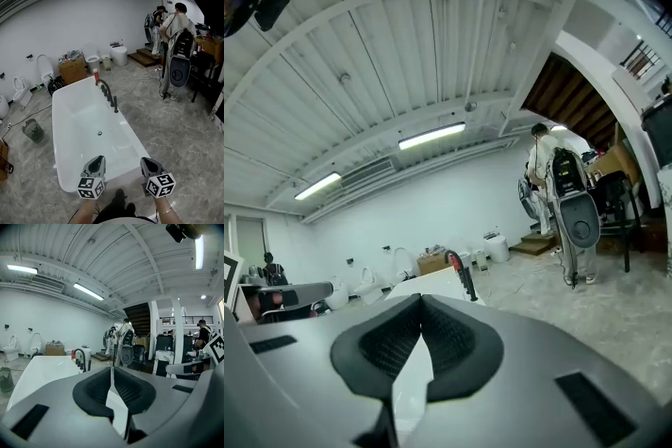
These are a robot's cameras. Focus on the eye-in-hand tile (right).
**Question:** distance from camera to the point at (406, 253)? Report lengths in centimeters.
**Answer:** around 423.5 centimeters

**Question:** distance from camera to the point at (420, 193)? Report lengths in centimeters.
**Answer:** around 467.2 centimeters

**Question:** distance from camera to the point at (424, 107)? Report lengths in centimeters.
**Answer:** around 264.7 centimeters

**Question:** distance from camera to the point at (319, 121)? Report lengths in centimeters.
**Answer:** around 162.4 centimeters

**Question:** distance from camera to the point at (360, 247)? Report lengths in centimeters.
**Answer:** around 433.4 centimeters

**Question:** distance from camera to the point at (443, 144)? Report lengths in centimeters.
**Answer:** around 417.1 centimeters

